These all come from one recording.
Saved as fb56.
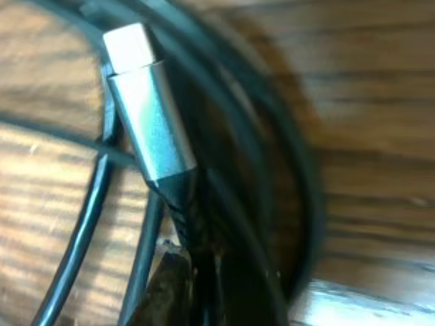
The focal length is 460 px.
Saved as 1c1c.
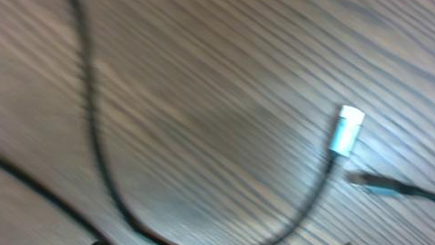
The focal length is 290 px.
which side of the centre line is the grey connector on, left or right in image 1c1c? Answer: right
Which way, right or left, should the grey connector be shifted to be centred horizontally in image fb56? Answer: right
